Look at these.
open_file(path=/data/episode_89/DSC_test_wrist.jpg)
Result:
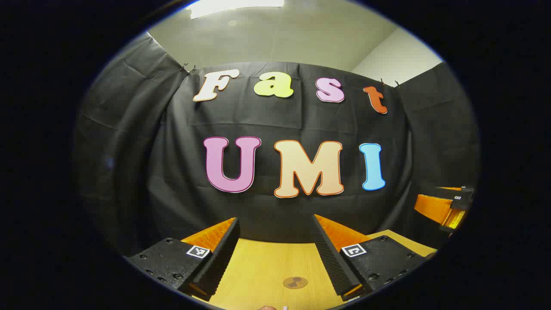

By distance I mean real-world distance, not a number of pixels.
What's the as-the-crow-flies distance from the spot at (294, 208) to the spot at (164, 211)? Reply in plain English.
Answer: As the crow flies, the spot at (294, 208) to the spot at (164, 211) is 28.4 in.
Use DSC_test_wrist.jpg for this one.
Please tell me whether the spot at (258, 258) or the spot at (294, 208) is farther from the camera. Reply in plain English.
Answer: Of the spot at (258, 258) and the spot at (294, 208), the one sitting further away is the spot at (294, 208).
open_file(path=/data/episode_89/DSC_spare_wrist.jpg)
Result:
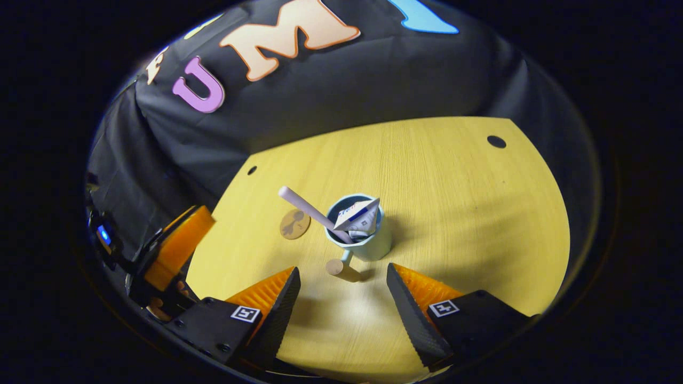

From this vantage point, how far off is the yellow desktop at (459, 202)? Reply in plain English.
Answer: Measured from the camera, the yellow desktop at (459, 202) is 9.8 in away.
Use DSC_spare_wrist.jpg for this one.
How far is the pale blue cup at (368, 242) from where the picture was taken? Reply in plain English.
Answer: The distance between the lens and the pale blue cup at (368, 242) is 7.1 in.
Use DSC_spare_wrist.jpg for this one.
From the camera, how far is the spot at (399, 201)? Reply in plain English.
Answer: The range from the camera to the spot at (399, 201) is 11.8 in.
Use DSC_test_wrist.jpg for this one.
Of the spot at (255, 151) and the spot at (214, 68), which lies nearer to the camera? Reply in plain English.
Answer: Measured from the camera, the closer of the spot at (255, 151) and the spot at (214, 68) is the spot at (255, 151).
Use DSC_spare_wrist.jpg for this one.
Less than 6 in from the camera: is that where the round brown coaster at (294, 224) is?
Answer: No.
